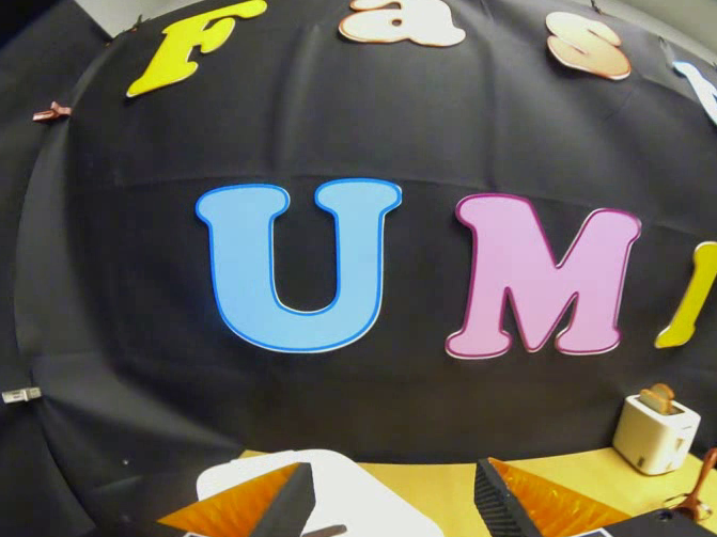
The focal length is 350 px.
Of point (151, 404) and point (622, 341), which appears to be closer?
point (622, 341)

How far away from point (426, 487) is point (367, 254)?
0.539 meters

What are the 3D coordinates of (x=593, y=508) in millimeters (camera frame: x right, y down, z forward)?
(77, 88, 65)

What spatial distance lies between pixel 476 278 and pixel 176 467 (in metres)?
0.825

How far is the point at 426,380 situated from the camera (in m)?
0.567

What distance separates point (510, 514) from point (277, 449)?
72.2cm

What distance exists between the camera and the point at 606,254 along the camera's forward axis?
497 millimetres

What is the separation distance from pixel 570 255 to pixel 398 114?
391mm

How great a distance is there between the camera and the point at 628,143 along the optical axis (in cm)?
45.9

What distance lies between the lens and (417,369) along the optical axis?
22.22 inches

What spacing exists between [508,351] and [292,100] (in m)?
0.626

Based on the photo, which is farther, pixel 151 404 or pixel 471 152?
pixel 151 404

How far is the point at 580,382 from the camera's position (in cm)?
54.6

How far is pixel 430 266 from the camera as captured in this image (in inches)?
20.97

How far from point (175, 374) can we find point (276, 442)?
0.275 meters

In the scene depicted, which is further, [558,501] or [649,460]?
[649,460]

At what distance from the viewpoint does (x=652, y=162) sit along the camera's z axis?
0.455 metres

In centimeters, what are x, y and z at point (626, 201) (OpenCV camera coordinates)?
(47.9, -16.4, 47.7)

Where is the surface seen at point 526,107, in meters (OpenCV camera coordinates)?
(0.274, -0.330, 0.482)

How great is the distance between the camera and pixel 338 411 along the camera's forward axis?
0.595m

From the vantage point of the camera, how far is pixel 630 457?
1.577 feet
